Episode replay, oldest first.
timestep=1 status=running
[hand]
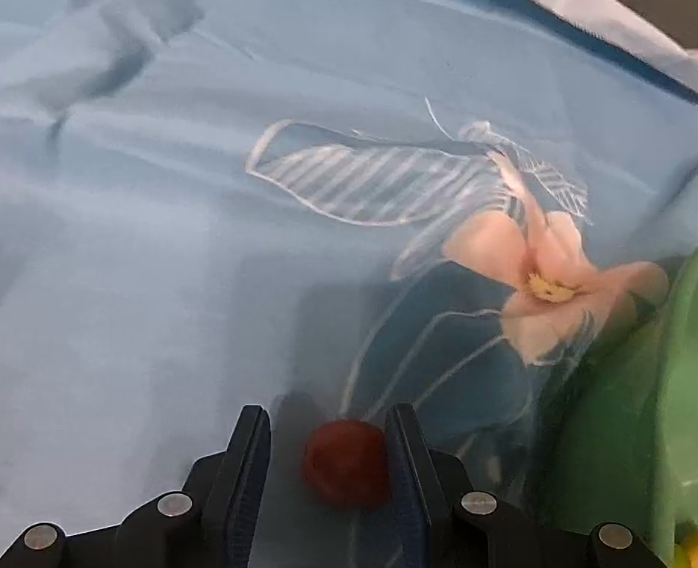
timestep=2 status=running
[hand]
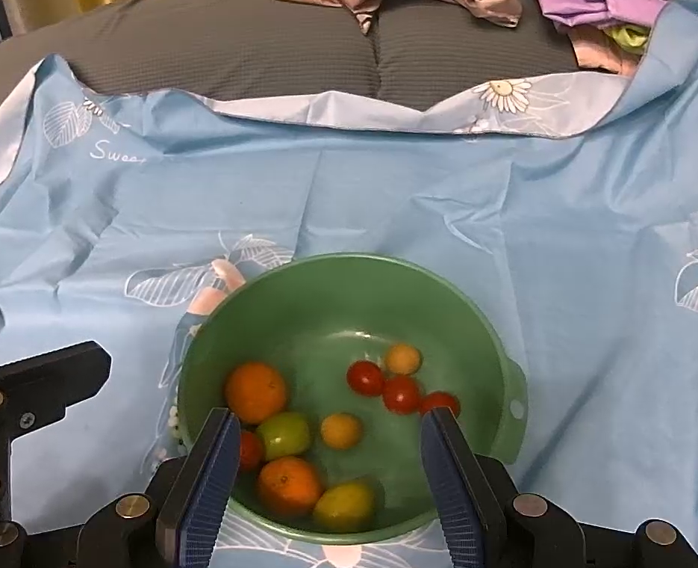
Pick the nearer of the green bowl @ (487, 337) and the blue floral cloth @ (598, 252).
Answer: It looks like the green bowl is nearer.
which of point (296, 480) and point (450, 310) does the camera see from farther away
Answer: That's point (450, 310).
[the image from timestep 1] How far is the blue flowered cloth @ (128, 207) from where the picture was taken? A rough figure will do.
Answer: The blue flowered cloth @ (128, 207) sits about 163 mm away.
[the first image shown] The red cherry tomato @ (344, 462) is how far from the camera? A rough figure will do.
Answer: Maybe 113 mm.
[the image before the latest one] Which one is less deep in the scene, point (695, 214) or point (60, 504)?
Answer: The closer one is point (60, 504).
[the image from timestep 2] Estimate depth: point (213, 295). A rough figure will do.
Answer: 379 mm, roughly.
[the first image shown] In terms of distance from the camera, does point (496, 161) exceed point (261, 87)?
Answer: Nope
